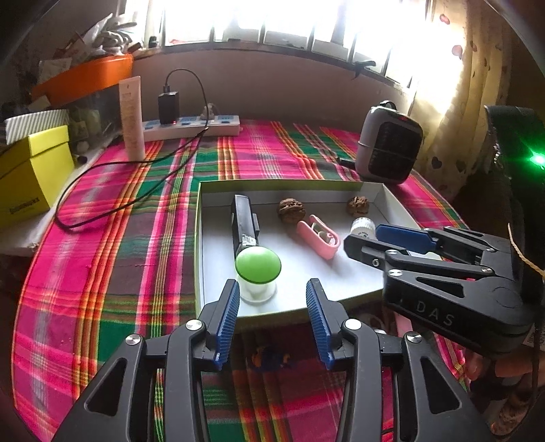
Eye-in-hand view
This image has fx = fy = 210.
<question>Now determine: the point at column 395, row 109 or the point at column 242, row 269, which is farther from the camera? Answer in a sentence.</question>
<answer>I'd go with the point at column 395, row 109.</answer>
<question>Now determine: the point at column 386, row 294 or the point at column 167, row 307, which is farther from the camera? Answer in a sentence.</question>
<answer>I'd go with the point at column 167, row 307.</answer>
<question>Now determine: the point at column 321, row 201 or the point at column 245, row 271, which is farther from the camera? Answer in a sentence.</question>
<answer>I'd go with the point at column 321, row 201.</answer>
<question>From this vantage point, how far off is the point at column 372, row 344? Answer in a sentence.</question>
<answer>The camera is 6.4 cm from the point at column 372, row 344.</answer>
